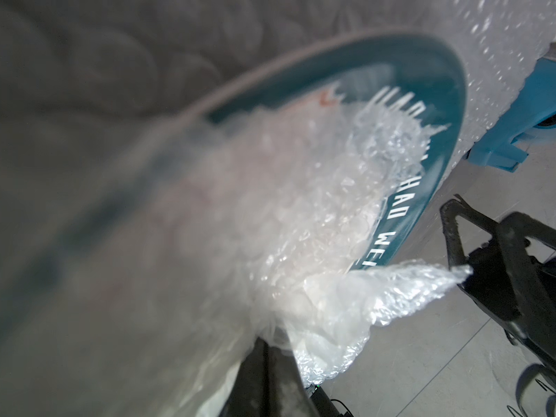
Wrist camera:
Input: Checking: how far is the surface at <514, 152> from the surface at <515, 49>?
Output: 19.0 cm
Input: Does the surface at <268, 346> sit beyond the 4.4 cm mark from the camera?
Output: Yes
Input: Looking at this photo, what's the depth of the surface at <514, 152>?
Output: 24.9 cm
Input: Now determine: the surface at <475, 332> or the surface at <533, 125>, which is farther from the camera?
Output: The surface at <475, 332>
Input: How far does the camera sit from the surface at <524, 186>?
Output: 56.7 cm
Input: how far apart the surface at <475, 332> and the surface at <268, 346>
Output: 76.1 cm
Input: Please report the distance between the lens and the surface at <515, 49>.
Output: 11.2 cm
